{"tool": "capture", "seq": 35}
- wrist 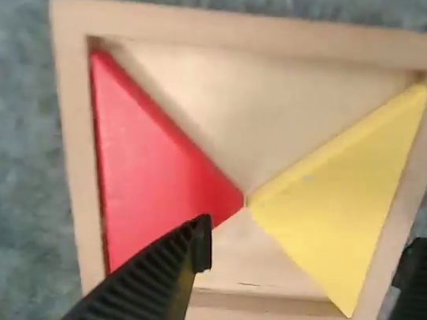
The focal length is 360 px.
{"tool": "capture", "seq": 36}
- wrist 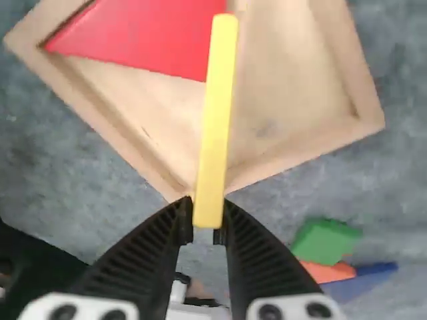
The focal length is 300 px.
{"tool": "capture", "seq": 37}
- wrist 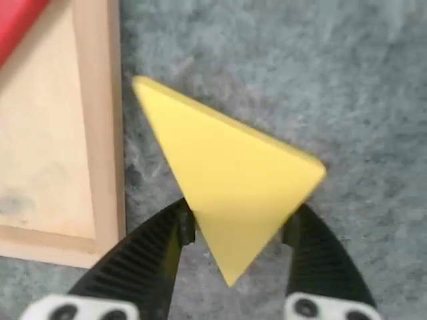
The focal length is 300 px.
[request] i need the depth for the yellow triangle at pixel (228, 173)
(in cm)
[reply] about 10.8 cm
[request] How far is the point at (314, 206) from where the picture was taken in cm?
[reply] about 12.2 cm
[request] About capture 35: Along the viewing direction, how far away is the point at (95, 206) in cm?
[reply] about 14.6 cm
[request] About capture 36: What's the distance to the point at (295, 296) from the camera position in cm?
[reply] about 7.8 cm
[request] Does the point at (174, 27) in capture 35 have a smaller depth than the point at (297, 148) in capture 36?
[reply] yes
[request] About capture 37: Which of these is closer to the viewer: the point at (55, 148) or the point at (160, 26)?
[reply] the point at (160, 26)
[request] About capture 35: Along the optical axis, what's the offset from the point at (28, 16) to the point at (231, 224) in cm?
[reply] about 2.6 cm
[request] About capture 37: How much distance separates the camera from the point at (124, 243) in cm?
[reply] about 9.5 cm
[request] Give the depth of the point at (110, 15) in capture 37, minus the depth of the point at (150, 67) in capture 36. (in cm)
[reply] -5.3 cm
